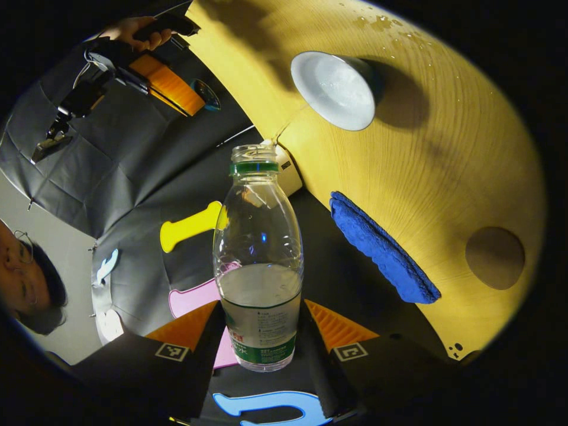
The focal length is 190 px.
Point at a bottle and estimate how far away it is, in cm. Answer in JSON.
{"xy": [258, 256], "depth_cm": 9.4}
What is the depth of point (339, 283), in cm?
40.2
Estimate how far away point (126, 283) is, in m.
0.604
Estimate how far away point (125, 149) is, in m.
0.679
